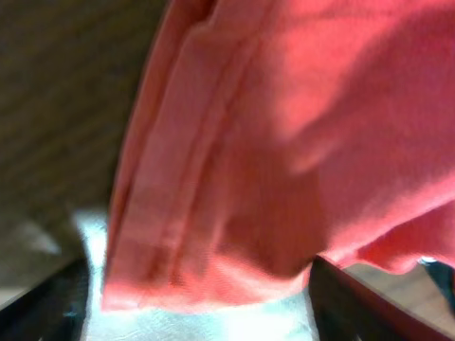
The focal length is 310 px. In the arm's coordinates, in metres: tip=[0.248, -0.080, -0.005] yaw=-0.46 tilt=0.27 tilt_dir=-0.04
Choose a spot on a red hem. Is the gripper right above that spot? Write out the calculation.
Red hem: at (151, 210)
Spot straight below the gripper: (194, 281)
Gap right in the image ≈ -0.012 m
Gap up in the image ≈ 0.024 m
Image right, in the arm's axes = (cos(yaw), sin(yaw)) = (cos(-0.46), sin(-0.46)) = (0.896, -0.444)
Image up, in the arm's axes = (-sin(yaw), cos(yaw)) = (0.444, 0.896)
Move = gap right × image right + gap up × image up = -0.012 × (0.896, -0.444) + 0.024 × (0.444, 0.896) = (0.000, 0.027) m
New position = tip + move = (0.248, -0.080) + (0.000, 0.027) = (0.248, -0.053) m
Distance to move = √(0.000² + 0.027²) = 0.027 m
Lined up (within 0.02 m)? 0.027 ≥ 0.02, so no
